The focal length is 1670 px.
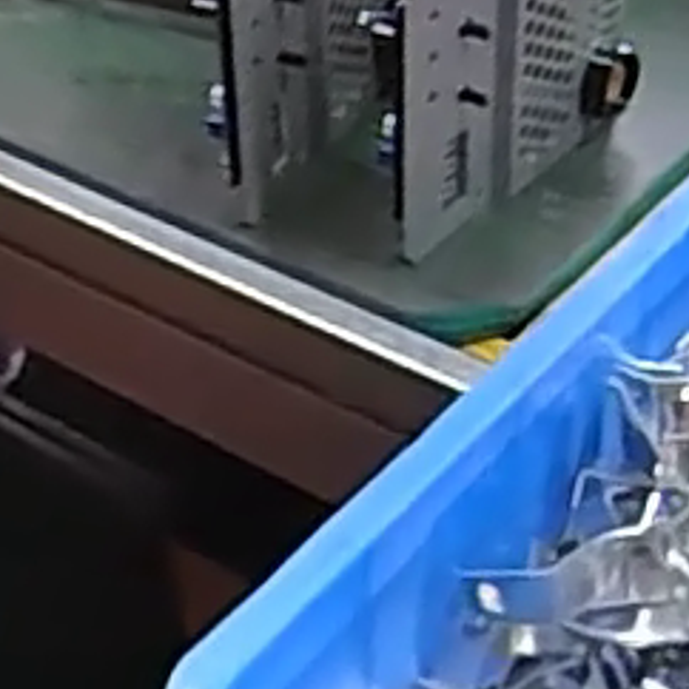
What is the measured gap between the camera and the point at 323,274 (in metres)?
0.77

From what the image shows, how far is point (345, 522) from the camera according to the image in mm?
447

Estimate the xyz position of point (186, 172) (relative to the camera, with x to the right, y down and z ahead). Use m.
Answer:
(-0.081, -0.088, 0.846)

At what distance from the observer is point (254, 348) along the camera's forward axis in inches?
30.99

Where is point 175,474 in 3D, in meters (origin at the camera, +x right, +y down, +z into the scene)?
(-0.159, 0.121, 1.576)

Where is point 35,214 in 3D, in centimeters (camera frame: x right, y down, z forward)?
(-15.6, -6.6, 84.0)

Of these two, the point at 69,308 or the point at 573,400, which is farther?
the point at 69,308

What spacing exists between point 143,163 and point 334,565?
0.45 metres

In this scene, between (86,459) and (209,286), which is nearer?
(209,286)

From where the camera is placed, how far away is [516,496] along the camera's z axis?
0.54 meters

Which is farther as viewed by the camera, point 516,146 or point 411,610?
point 516,146

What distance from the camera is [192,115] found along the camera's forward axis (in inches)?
35.14

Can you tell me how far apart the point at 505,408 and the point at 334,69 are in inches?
15.99

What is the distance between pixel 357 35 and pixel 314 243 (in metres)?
0.13

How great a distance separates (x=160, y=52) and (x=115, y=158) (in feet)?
0.37

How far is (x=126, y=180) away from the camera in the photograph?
2.750 feet

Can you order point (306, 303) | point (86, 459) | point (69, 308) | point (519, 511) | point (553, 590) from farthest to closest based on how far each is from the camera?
1. point (86, 459)
2. point (69, 308)
3. point (306, 303)
4. point (519, 511)
5. point (553, 590)

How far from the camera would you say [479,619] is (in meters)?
0.51

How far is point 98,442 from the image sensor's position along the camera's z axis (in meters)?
1.58

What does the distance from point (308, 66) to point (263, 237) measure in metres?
0.09

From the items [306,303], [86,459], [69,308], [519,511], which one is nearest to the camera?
[519,511]

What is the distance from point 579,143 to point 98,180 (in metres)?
0.25

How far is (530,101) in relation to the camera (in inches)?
31.30
